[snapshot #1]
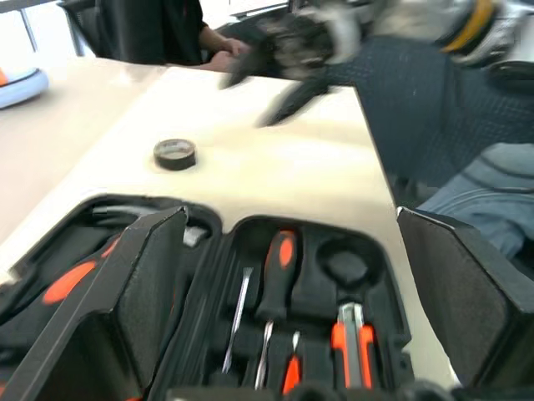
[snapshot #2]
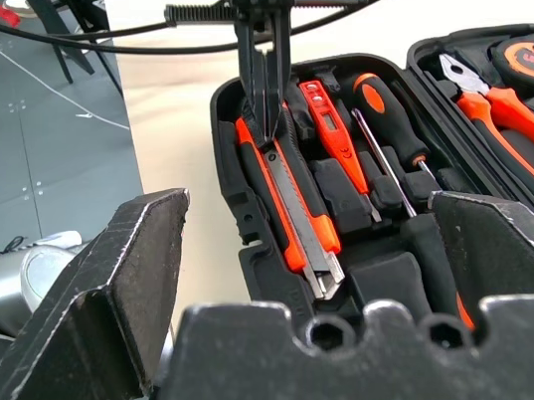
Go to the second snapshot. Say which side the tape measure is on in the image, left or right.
Right

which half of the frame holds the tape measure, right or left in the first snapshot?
Left

